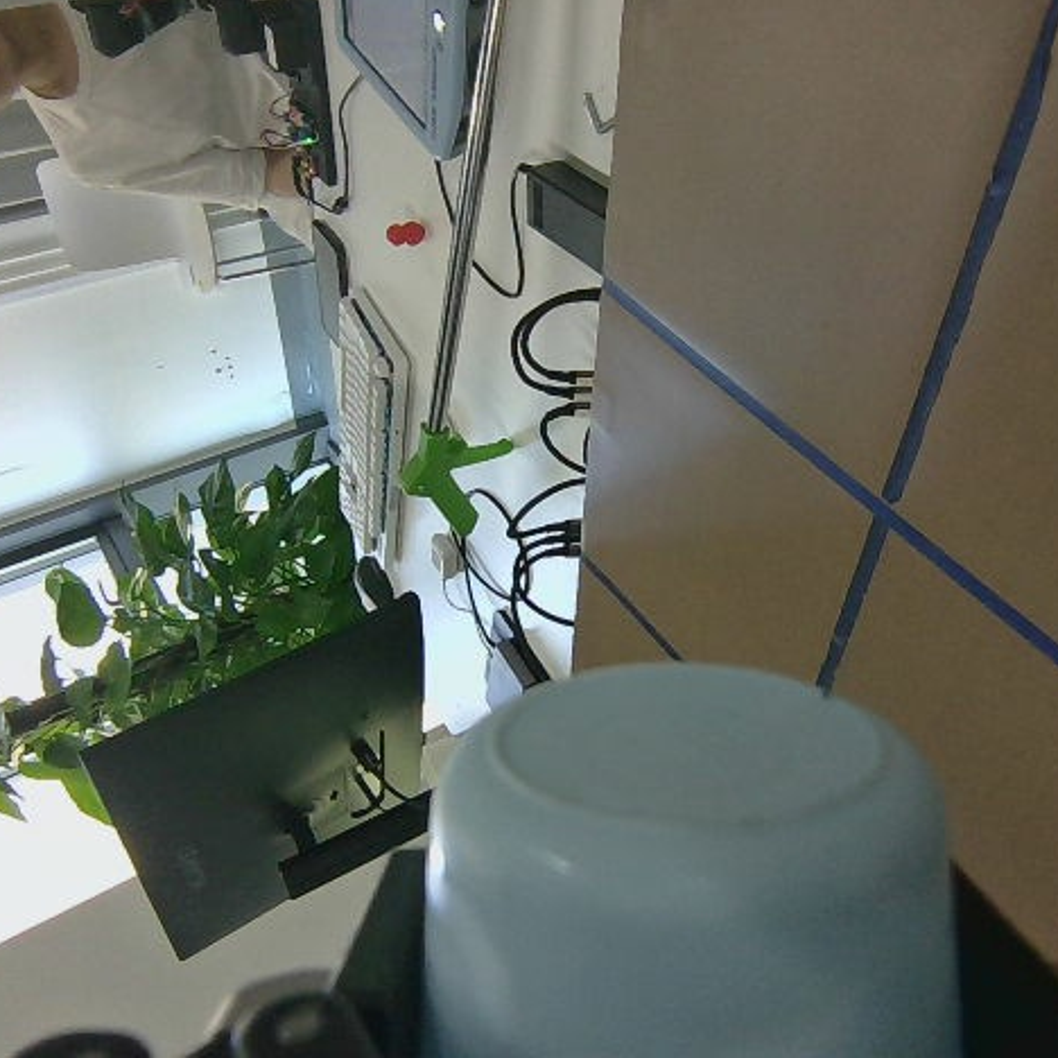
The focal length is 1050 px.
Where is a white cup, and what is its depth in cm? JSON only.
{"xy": [690, 860], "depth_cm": 10.5}
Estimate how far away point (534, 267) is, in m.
0.844
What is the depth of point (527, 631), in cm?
112.2
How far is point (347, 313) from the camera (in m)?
1.201
